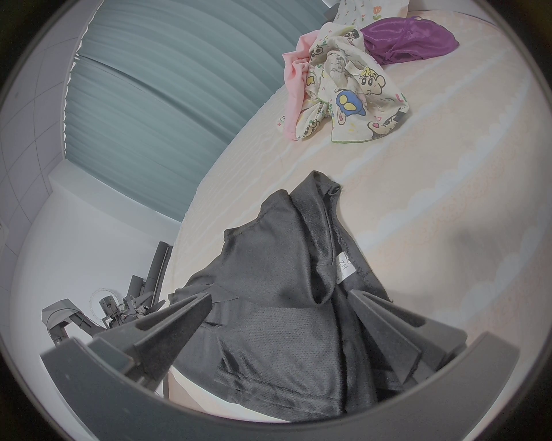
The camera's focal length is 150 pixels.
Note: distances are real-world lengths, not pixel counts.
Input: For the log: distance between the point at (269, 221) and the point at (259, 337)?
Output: 0.124 meters
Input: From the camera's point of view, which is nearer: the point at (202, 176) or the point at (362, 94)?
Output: the point at (362, 94)
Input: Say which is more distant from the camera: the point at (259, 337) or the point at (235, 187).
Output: the point at (235, 187)
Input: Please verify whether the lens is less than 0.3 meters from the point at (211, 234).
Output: no
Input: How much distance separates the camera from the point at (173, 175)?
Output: 1.680 meters
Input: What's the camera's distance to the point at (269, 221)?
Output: 0.175 meters
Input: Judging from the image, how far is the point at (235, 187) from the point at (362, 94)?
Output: 0.357 meters
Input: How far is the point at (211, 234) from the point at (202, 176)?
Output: 1.672 meters
